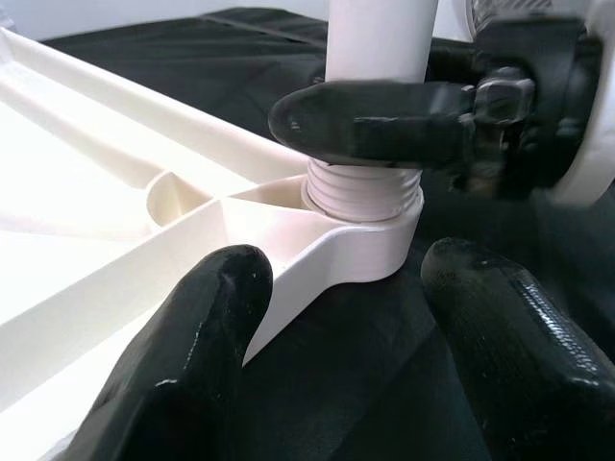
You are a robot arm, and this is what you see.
> Straight-line distance, pixel (416, 86) to pixel (470, 100)? In m, please.
0.016 metres
> Straight-line distance, pixel (309, 431) to pixel (201, 366)? In m, please.
0.089 metres
> Straight-line distance, pixel (547, 267) to pixel (455, 323)? In m, please.
0.142 metres
> Tell which is farther away: pixel (547, 267) or pixel (416, 86).
pixel (547, 267)
